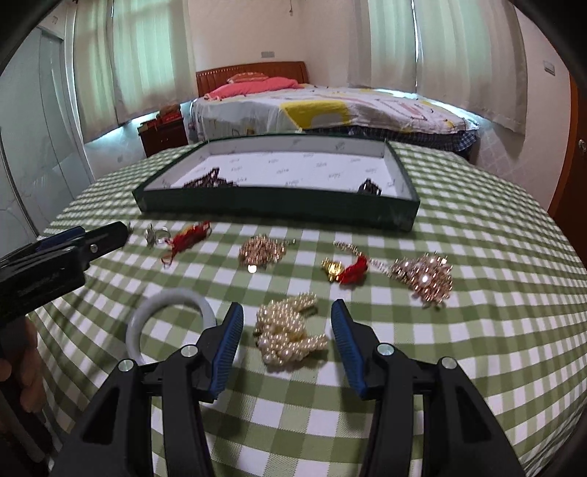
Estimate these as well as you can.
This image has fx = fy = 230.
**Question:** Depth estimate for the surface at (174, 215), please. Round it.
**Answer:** 24cm.

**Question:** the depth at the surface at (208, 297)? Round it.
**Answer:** 15cm.

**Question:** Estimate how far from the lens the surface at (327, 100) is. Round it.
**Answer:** 56cm.

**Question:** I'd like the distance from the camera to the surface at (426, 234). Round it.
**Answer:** 19cm.

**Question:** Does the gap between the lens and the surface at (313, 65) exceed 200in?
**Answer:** No.

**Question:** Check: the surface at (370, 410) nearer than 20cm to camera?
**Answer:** Yes.

